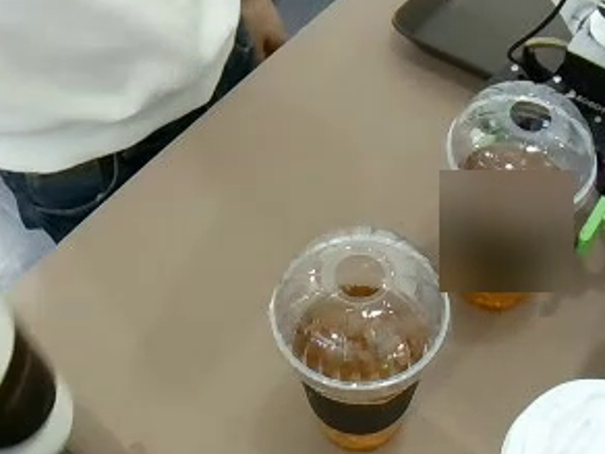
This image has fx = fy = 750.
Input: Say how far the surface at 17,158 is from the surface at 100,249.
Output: 19.0 centimetres
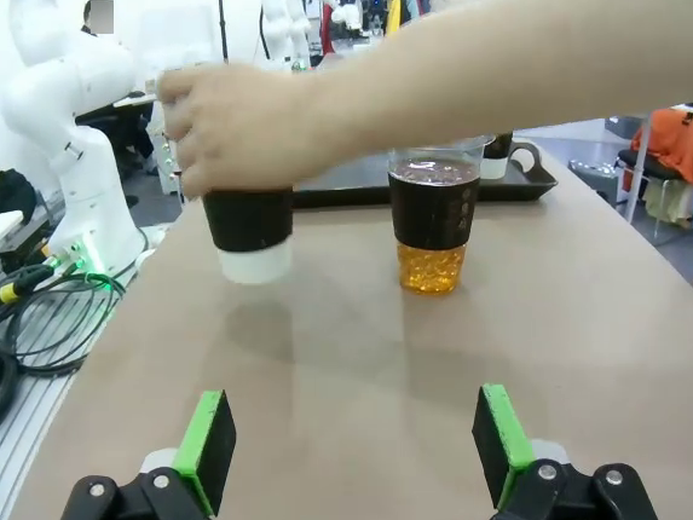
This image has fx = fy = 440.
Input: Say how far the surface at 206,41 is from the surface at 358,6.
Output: 95.6 centimetres
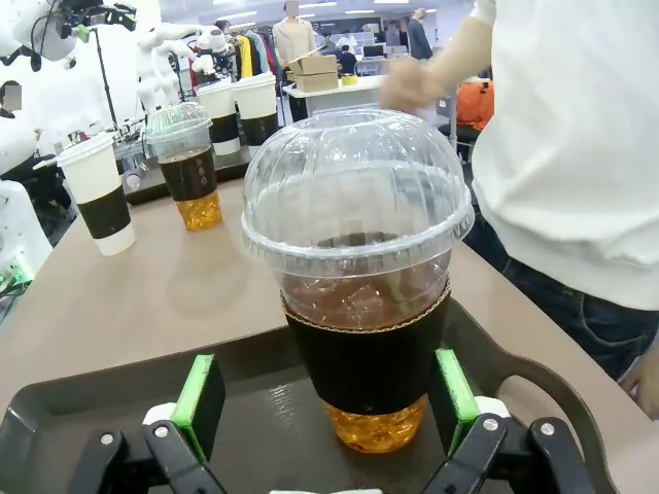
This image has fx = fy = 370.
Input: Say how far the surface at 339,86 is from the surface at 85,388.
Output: 185.7 centimetres
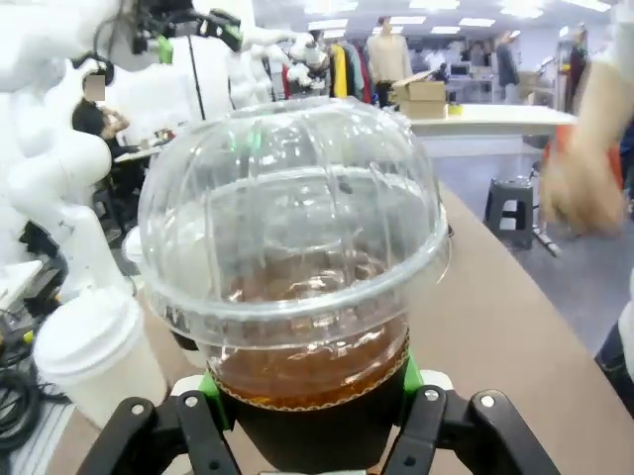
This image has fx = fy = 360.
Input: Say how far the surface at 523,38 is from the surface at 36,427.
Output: 705.5 centimetres
